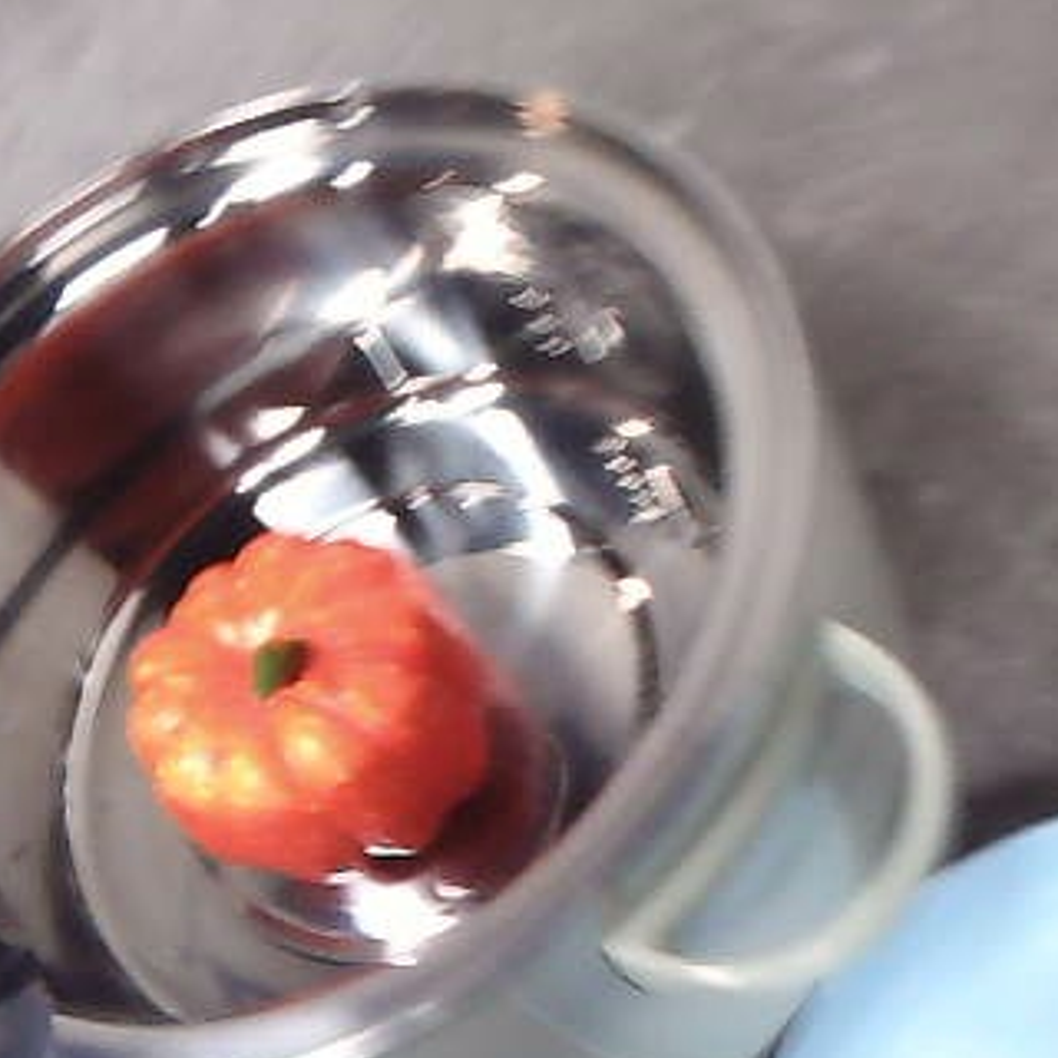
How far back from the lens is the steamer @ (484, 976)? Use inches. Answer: Approximately 9.4 inches.
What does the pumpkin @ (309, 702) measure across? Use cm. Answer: Approximately 7.3 centimetres.
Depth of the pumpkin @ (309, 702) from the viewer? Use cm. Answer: Approximately 31.6 centimetres.
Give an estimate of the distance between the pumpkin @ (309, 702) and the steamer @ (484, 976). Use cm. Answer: Approximately 9.8 centimetres.
